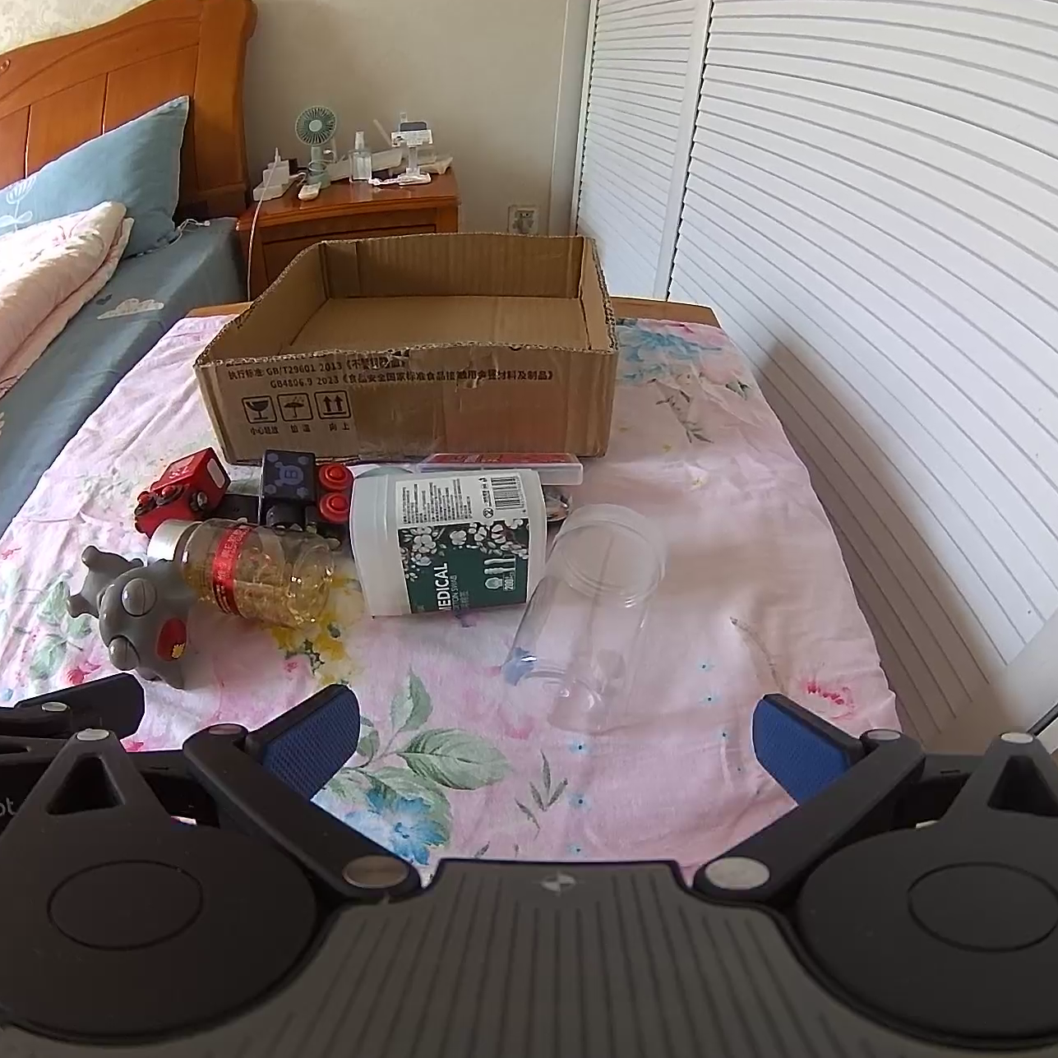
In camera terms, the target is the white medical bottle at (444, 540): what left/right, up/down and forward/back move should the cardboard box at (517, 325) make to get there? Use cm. Left by 1.4 centimeters / down by 18.3 centimeters / back by 23.0 centimeters
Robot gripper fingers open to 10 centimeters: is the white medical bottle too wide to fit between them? No
